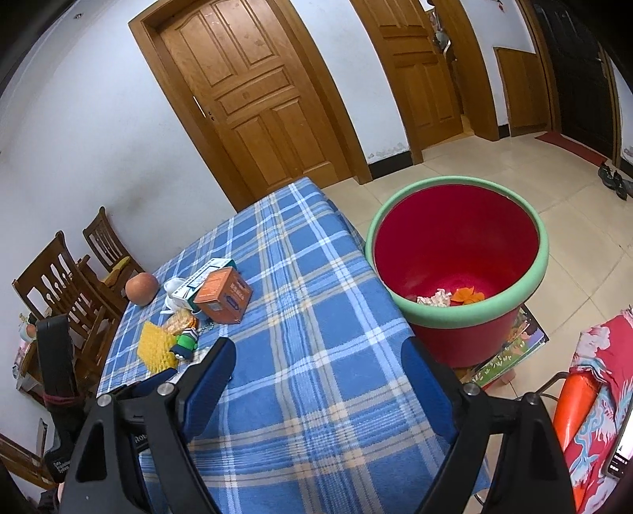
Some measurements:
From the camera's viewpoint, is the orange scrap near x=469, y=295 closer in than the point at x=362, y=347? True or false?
false

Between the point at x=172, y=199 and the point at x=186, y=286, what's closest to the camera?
the point at x=186, y=286

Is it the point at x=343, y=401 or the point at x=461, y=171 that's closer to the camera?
the point at x=343, y=401

